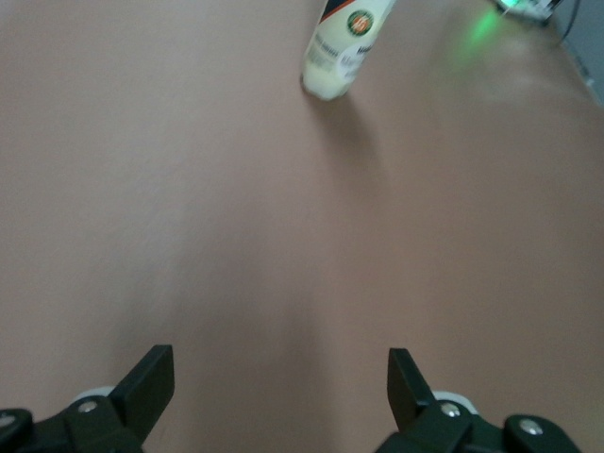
### quick q: the can @ (344, 48) under 0.92 m from the cam?
yes

### Depth of the spot at (579, 64) from the viewer, in meters?
0.845 m

### What's the depth of the spot at (333, 108) in this frame, in meters?
0.509 m

### Depth check: is the spot at (346, 109) in front of the spot at (285, 190) from the camera's point of view?
no

